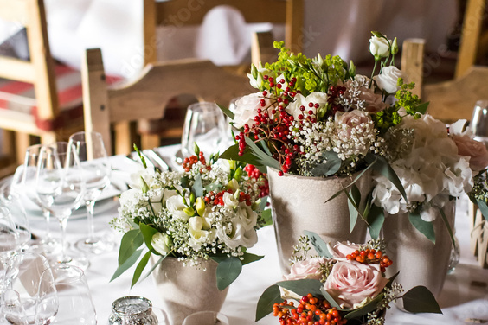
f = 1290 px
Camera-to-flower arrangement located at [339, 288] range (m)? Round it. Return JSON. -> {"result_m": 1.7}
How far from the camera would you say the ceramic vase located at [312, 210] is (m)? Round it. Return JSON. -> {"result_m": 1.9}
Distance from camera to the surface at [405, 254]: does it exceed 4 meters? Return JSON. -> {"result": false}
What depth does the camera see the surface at [206, 130] at (m)? Round it. Return JSON. -> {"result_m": 2.4}
Depth comparison between the surface at [95, 256] and the surface at [216, 183]: which is farther? Return JSON. -> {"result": "surface at [95, 256]"}
How far off is the ceramic vase located at [312, 210] from the surface at [206, 130] (m)? Round it. Return JSON. -> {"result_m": 0.6}
